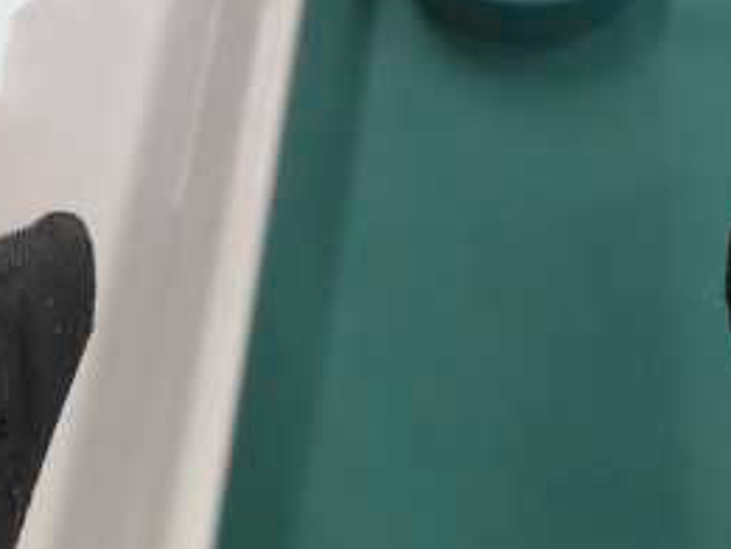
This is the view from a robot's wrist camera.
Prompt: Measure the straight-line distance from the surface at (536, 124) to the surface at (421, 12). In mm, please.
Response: 48 millimetres.

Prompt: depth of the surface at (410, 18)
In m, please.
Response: 0.488 metres.

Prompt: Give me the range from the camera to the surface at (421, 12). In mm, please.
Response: 489 millimetres.

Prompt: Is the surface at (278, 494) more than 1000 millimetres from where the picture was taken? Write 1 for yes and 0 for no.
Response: 0

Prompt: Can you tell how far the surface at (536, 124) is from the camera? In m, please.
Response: 0.471 metres.

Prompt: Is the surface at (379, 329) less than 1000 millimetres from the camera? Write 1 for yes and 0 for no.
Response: 1

